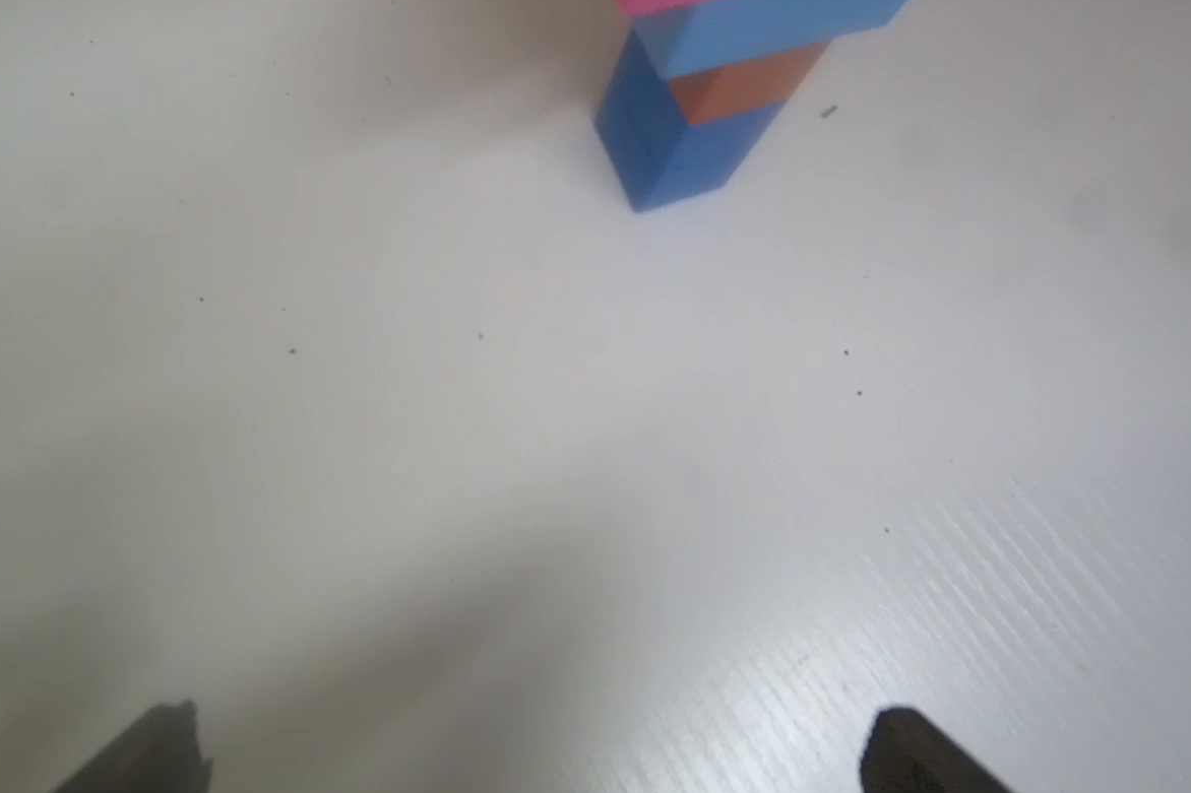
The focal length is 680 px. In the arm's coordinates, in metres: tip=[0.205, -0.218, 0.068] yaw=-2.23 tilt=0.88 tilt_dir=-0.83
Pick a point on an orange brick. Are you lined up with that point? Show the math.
Orange brick: at (744, 86)
Spot straight below the gripper: (483, 712)
Offset right in the picture ≈ 0.051 m
Offset up in the picture ≈ 0.125 m
Picture right, in the arm's axes = (cos(yaw), sin(yaw)) = (cos(-2.23), sin(-2.23)) = (-0.612, -0.790)
Picture up, in the arm's axes = (-sin(yaw), cos(yaw)) = (0.790, -0.612)
Move = offset right × picture right + offset up × picture up = 0.051 × (-0.612, -0.790) + 0.125 × (0.790, -0.612) = (0.068, -0.117) m
Goal = tip + move = (0.205, -0.218) + (0.068, -0.117) = (0.273, -0.335) m
Distance to move = √(0.068² + (-0.117)²) = 0.135 m
Lined up (within 0.02 m)? 0.135 ≥ 0.02, so no
